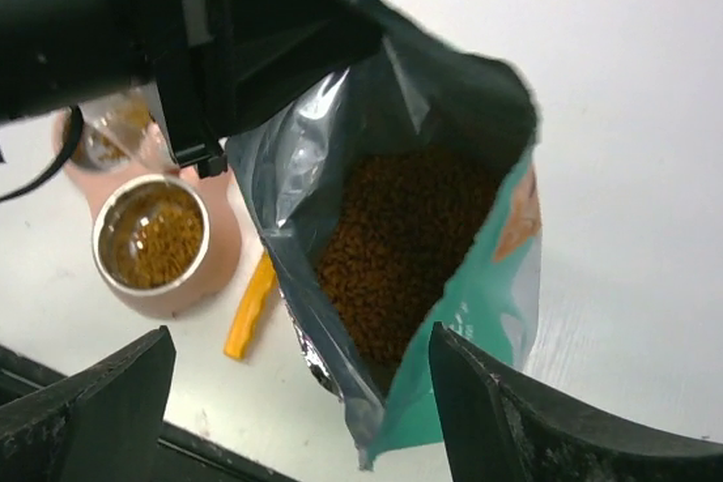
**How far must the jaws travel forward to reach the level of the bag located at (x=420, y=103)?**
Roughly 5.0 in

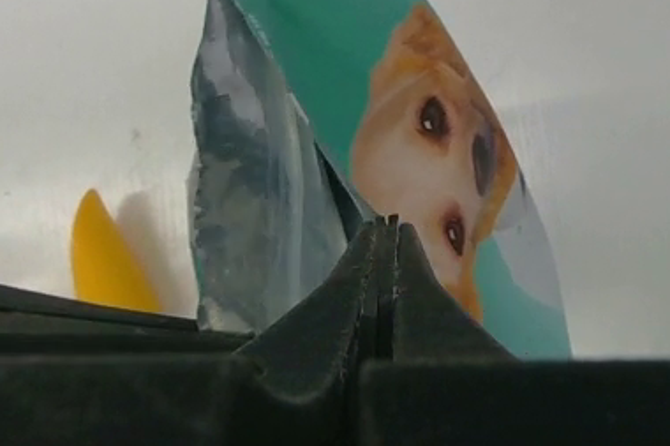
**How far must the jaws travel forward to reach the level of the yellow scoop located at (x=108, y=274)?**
Roughly 5.5 in

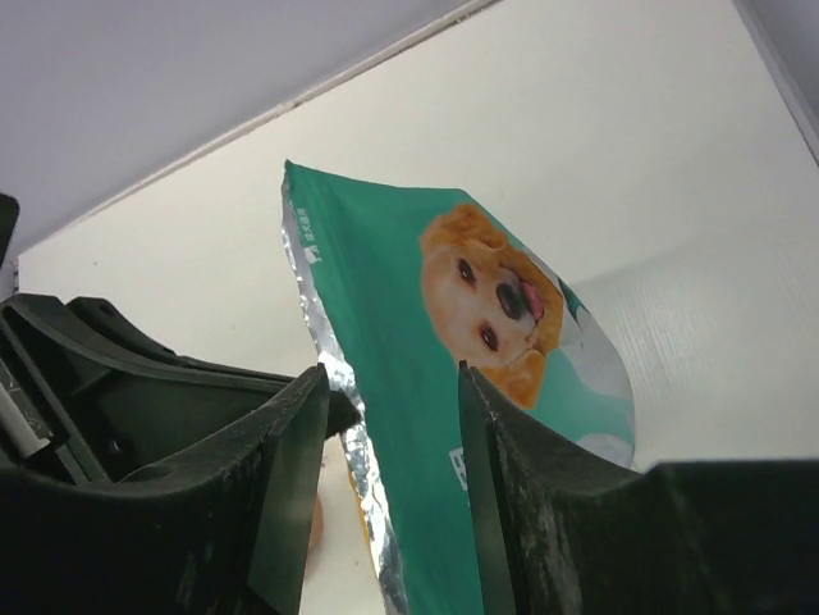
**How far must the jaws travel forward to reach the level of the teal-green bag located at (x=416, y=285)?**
Roughly 3.3 in

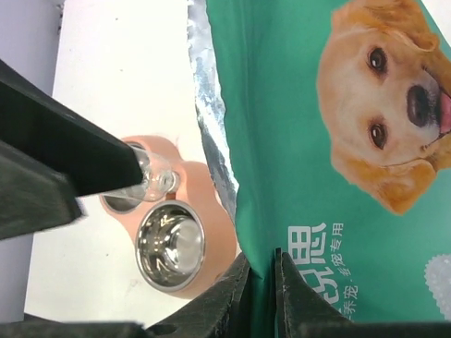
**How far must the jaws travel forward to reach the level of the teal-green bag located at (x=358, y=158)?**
Roughly 2.1 in

